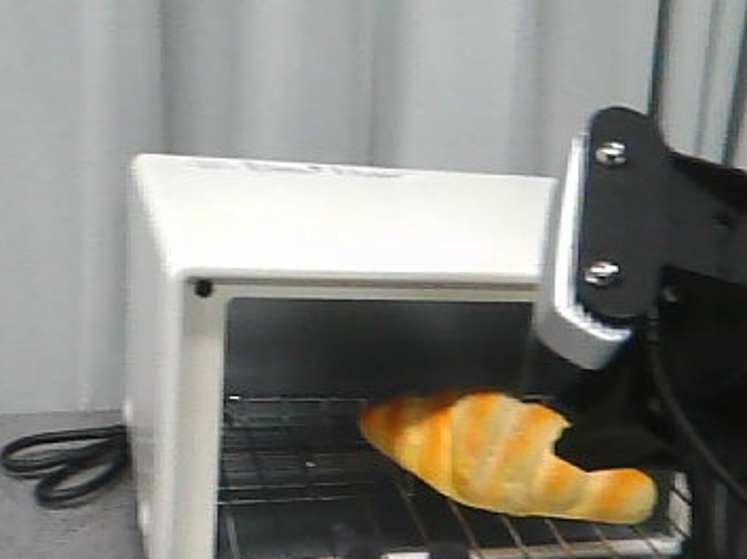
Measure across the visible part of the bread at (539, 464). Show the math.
Physical span ~ 15.9 cm
Opposite edges: (361, 411), (654, 499)
Apparent span = sqrt((654 - 361)**2 + (499 - 411)**2) = 306 px
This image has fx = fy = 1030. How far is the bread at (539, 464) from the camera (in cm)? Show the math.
Distance from the camera = focal length * physical span / apparent span = 1030 * 15.9 / 306 = 53.5 cm
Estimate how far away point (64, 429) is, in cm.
70.6
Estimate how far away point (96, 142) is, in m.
0.668
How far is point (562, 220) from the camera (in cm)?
29.6
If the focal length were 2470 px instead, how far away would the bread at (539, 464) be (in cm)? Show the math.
Distance from the camera = focal length * physical span / apparent span = 2470 * 15.9 / 306 = 128.3 cm
